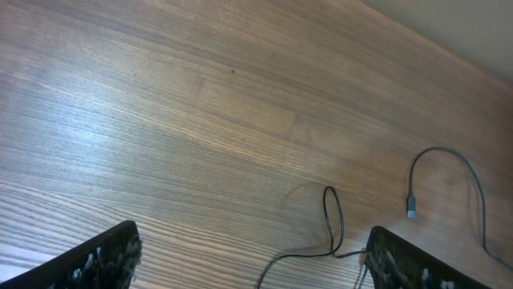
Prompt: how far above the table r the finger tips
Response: 30.5 centimeters

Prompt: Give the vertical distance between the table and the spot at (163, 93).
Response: 0.0 centimeters

